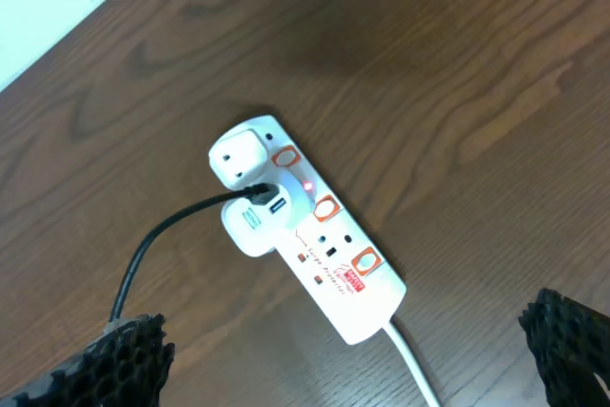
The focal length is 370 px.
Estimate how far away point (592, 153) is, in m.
0.299
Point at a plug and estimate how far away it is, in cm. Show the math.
Location: (238, 153)
Edges: (216, 174), (262, 143)
Apparent size = sqrt((262 - 216)^2 + (174 - 143)^2) = 55 px
Actual size ≈ 4.8 cm
Depth = focal length * actual size / apparent size = 370 * 4.8 / 55 = 32.3 cm
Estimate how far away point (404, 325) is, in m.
0.312
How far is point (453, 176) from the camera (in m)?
0.314
